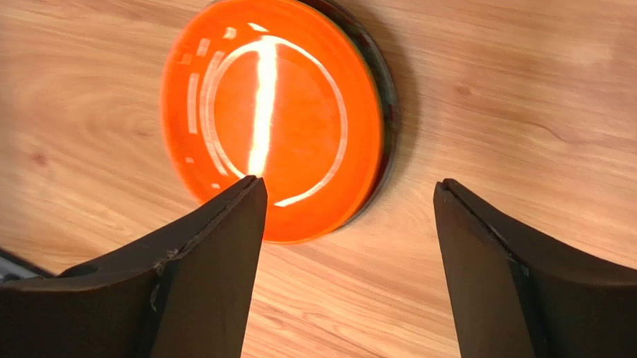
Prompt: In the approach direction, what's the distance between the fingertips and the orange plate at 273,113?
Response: 10.3 cm.

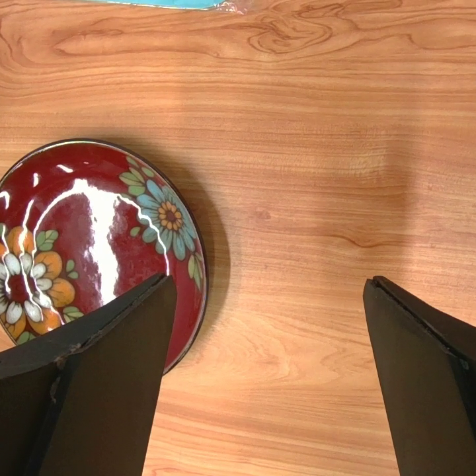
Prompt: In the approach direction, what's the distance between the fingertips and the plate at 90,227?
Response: 9.3 cm.

